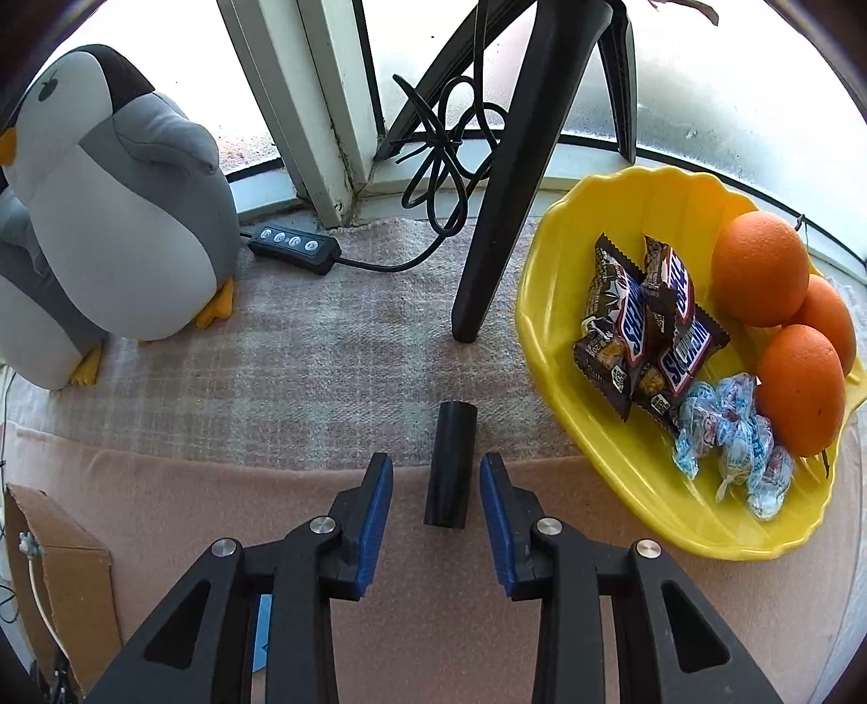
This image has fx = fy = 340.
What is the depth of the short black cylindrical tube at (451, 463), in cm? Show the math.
Physical span: about 5.2 cm
Edge pixels: (444, 527), (459, 401)
Span in the image = sqrt((459 - 444)^2 + (527 - 401)^2) = 127 px
Depth = focal length * physical span / span in the image = 340 * 5.2 / 127 = 13.9 cm
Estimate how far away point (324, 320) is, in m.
0.172
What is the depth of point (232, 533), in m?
0.134
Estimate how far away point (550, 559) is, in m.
0.070
